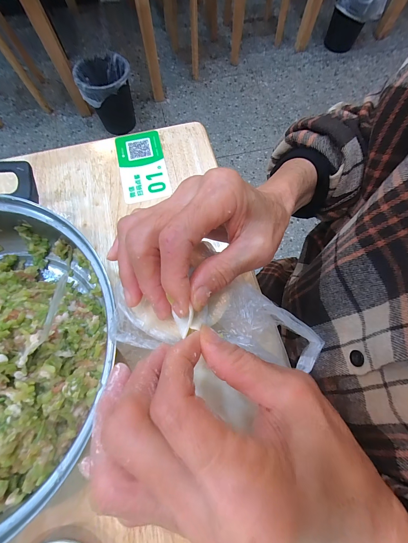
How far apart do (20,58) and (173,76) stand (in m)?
0.828

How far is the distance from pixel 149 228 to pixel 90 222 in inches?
7.46

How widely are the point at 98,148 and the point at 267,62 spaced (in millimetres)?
1753

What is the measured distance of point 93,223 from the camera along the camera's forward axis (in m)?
0.288

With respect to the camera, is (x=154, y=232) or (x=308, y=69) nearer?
(x=154, y=232)

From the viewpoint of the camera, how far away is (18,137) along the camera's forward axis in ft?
4.245

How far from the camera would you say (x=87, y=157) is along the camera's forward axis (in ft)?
1.045

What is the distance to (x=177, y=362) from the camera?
11.3 cm

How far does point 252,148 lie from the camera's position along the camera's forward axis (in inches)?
50.19

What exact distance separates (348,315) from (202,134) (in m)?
0.294

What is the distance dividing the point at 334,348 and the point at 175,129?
13.43 inches

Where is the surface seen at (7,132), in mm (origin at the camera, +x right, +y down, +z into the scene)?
(-1078, -764, 1298)

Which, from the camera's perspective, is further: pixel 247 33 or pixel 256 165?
pixel 247 33

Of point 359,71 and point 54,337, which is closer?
point 54,337

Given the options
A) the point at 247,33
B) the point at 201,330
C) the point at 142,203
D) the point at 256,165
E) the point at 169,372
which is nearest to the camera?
the point at 169,372

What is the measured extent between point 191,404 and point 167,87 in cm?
177.8

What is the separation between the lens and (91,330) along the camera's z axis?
22.5cm

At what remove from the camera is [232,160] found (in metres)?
1.247

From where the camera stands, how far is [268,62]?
1508mm

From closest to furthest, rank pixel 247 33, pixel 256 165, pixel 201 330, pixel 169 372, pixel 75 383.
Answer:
pixel 169 372 → pixel 201 330 → pixel 75 383 → pixel 256 165 → pixel 247 33

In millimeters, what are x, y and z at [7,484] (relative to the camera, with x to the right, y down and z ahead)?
(-150, 164, 182)

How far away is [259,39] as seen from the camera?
5.280 feet

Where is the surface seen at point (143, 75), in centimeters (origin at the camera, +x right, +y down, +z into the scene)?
(-36.6, -118.9, 143.9)
